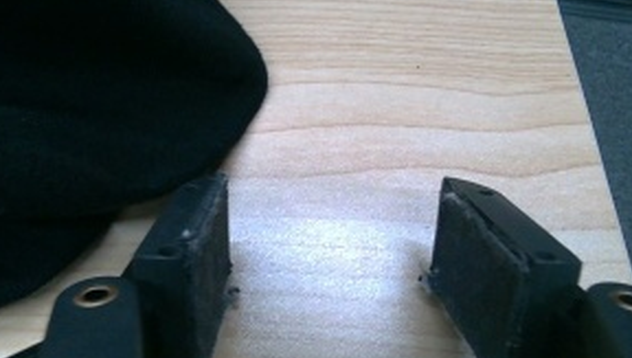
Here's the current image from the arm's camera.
Q: What's the depth to the spot at <167, 40>?
A: 0.125 m.
Q: What's the depth to the spot at <31, 216>?
A: 0.107 m.
Q: What's the depth to the spot at <587, 255>?
A: 0.111 m.
Q: What's the depth to the spot at <198, 135>?
A: 0.122 m.
Q: What's the depth to the spot at <36, 253>?
A: 0.104 m.
Q: What's the depth to the spot at <71, 80>?
A: 0.124 m.
Q: depth from camera for the spot at <562, 154>
A: 0.126 m.
Q: Please determine how far apart the spot at <167, 40> and the spot at <31, 216> are.
A: 0.055 m.
